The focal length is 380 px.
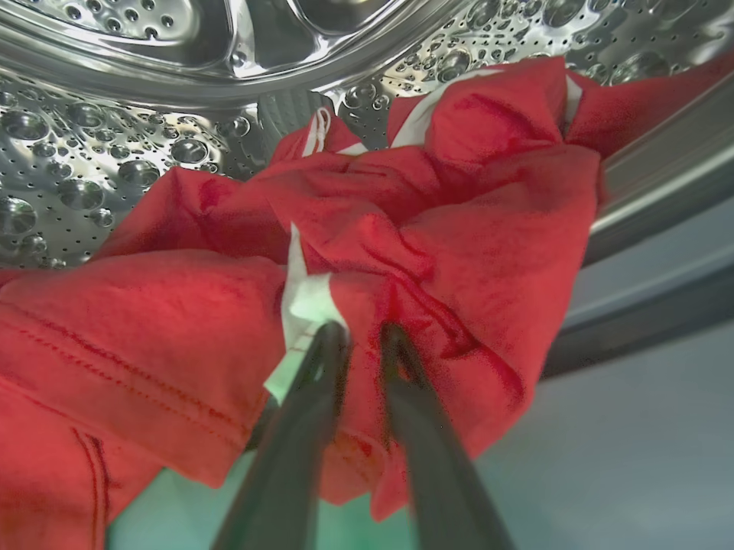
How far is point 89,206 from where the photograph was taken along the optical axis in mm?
218

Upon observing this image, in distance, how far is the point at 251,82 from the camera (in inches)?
11.36

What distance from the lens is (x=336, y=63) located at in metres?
0.286

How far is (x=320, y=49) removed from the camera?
11.08 inches

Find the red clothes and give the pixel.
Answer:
[477,230]

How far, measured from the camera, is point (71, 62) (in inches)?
9.21

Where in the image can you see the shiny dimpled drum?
(19, 153)

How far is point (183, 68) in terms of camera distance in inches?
10.65

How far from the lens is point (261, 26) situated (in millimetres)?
261

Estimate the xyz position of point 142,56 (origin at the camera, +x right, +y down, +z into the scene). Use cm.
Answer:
(-16.3, -15.9, 25.7)

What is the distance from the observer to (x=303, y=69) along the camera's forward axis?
0.289 m

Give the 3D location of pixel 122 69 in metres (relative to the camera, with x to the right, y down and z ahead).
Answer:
(-0.178, -0.150, 0.256)
